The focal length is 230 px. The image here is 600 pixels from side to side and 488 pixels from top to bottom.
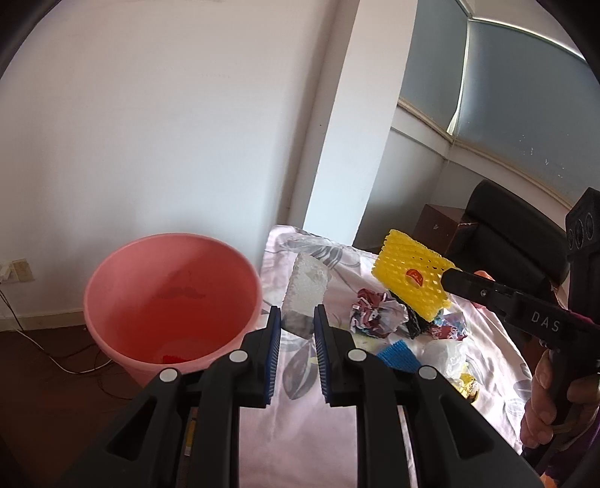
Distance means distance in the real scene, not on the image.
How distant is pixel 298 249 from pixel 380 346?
0.222 m

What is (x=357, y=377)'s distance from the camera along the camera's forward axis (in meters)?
0.071

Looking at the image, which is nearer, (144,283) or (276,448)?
(276,448)

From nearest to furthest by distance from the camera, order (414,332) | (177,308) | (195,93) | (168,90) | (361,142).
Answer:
(414,332), (177,308), (168,90), (195,93), (361,142)

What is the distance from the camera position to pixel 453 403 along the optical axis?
0.160 ft

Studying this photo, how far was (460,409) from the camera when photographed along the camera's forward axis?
0.046 m

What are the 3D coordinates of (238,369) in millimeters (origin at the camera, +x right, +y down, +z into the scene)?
(-21, 40, 72)

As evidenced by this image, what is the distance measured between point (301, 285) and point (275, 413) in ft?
0.411

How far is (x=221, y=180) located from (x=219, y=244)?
1.297 ft

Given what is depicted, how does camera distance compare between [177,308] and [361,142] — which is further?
[361,142]

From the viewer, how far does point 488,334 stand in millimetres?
321

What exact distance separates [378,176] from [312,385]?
116.2cm

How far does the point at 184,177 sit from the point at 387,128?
2.237 ft

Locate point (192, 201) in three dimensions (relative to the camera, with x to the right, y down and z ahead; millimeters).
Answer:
(-315, -159, 621)

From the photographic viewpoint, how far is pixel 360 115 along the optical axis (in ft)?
1.987

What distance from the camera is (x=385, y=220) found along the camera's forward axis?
1.396 m

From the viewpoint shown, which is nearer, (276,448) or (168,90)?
(276,448)

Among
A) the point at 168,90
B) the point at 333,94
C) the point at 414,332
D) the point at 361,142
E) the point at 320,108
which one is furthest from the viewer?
the point at 361,142

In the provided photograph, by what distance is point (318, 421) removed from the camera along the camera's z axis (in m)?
0.174

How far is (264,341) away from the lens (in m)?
0.092

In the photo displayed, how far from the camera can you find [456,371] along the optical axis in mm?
195

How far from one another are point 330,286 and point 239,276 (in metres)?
0.141

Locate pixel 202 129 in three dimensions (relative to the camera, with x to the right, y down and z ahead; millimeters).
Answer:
(-258, -338, 519)
